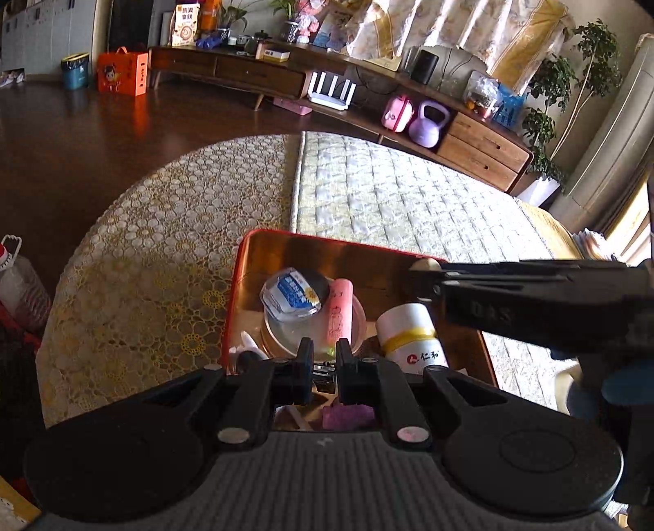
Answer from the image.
<question>Camera-to-pink tube range? Report lengths in m. Return JSON.</question>
<answer>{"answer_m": 0.213}</answer>
<question>Depth of the point at column 567, row 232 from the viewer? Report lengths in m. Return JSON.</question>
<answer>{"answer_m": 0.602}</answer>
<question>What's the range from the camera to the red tin box at column 262, row 239? Report lengths in m. Return JSON.</question>
<answer>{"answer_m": 0.221}</answer>
<question>Where along the depth axis is the blue label, counting from the camera? Report lengths in m. Return JSON.</question>
<answer>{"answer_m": 0.206}</answer>
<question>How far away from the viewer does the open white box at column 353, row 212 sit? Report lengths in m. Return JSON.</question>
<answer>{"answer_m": null}</answer>
<question>how far away is the point at column 218, row 107 from the camera in this shot
Report lengths in m. Return JSON.</question>
<answer>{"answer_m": 1.612}</answer>
